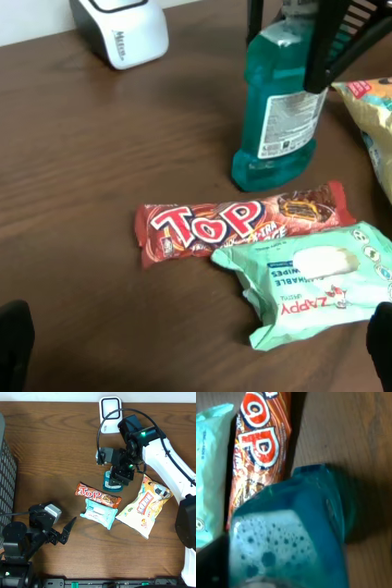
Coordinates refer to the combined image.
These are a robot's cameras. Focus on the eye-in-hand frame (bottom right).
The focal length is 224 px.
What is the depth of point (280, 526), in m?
0.071
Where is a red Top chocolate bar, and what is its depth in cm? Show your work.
Position in the image: (262, 427)
Edge pixels: (235, 429), (290, 431)
Size in the image = √((290 − 235)² + (431 − 429)²) = 55 px
Real size ≈ 4.6 cm
Depth = focal length × real size ÷ size in the image = 224 × 4.6 ÷ 55 = 18.7 cm
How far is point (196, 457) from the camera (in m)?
0.173
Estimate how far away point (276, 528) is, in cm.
7.1
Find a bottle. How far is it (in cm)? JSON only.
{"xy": [287, 531], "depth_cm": 7.1}
